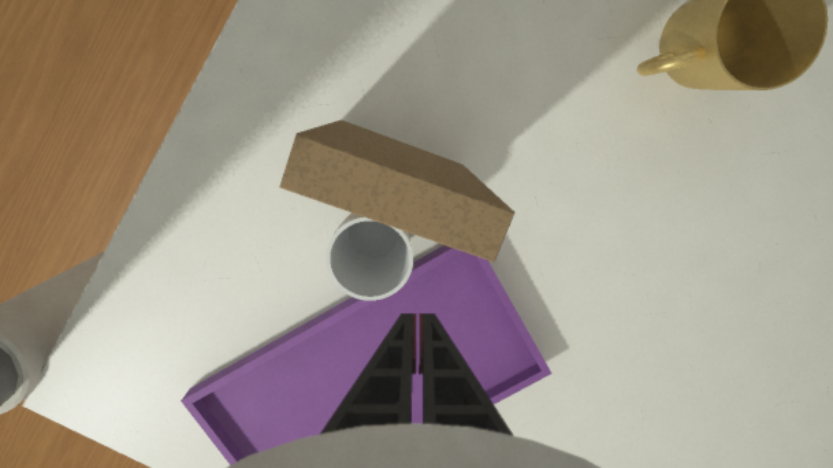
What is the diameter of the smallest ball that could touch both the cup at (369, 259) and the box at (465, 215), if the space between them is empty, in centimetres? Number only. 2.3
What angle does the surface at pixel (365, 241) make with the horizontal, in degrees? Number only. 0
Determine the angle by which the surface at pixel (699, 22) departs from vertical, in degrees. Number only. 1
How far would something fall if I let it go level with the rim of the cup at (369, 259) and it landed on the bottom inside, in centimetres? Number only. 8.5
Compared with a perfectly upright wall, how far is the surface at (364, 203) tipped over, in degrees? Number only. 90
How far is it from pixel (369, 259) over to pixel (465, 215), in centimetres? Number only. 22.4
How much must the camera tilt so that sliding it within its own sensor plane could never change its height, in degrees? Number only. 14
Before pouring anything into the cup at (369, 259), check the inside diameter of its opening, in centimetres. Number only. 5.9
